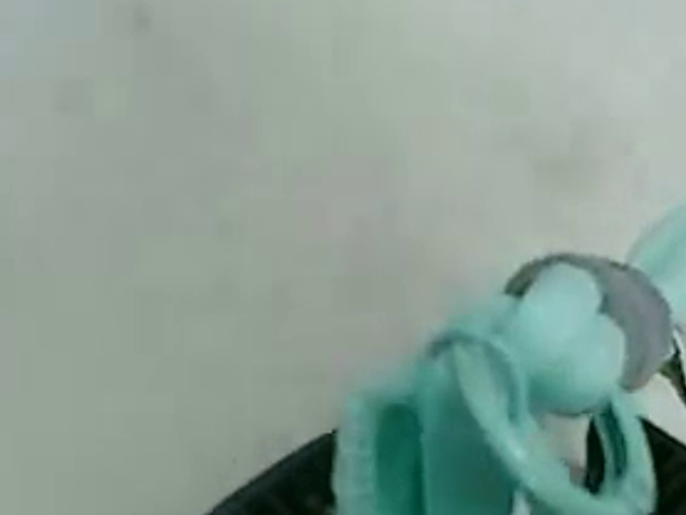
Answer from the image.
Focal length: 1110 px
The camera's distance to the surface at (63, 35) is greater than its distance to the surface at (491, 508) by 256mm.
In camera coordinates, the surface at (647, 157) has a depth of 323mm.
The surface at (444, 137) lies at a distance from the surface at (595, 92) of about 48mm.
